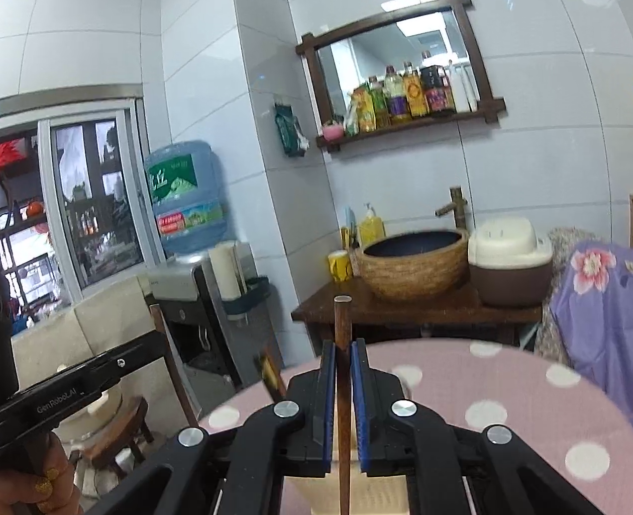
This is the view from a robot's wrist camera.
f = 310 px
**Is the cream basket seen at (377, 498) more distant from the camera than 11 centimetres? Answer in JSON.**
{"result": true}

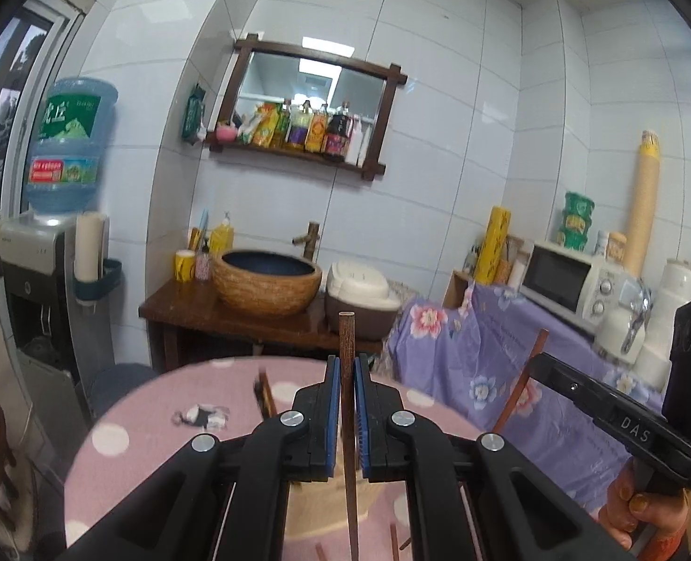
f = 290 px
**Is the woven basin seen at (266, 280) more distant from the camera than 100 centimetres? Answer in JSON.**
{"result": false}

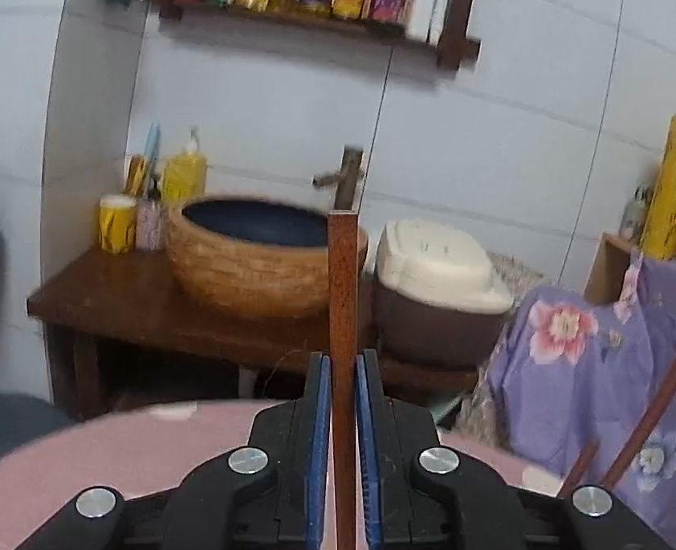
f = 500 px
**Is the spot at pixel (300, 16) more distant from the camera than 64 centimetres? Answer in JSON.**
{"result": true}

